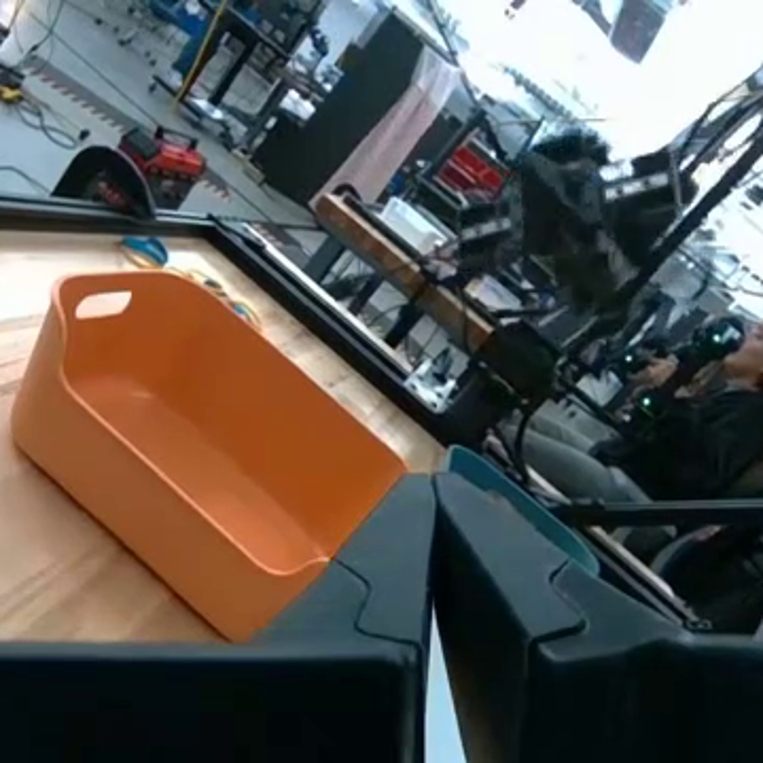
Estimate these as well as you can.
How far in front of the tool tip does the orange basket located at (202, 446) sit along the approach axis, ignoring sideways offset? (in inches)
12 in

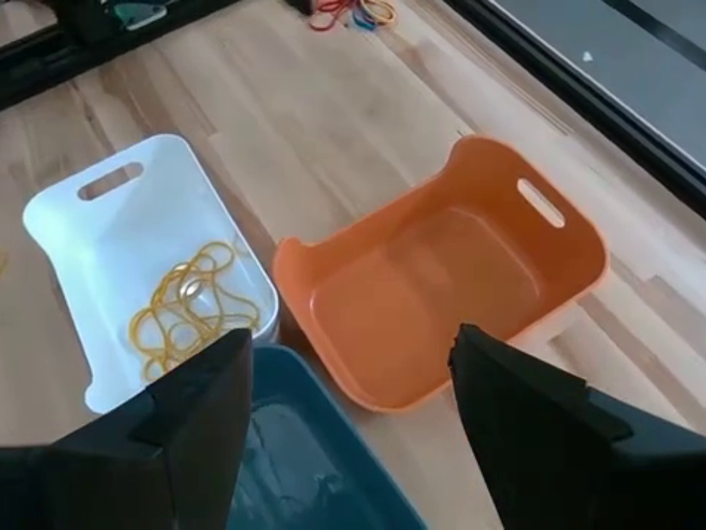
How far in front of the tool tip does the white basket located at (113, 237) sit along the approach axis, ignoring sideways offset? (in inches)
13 in

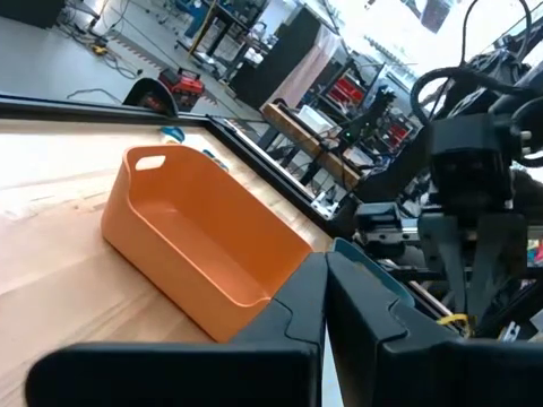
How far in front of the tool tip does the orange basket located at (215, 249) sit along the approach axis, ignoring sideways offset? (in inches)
11 in

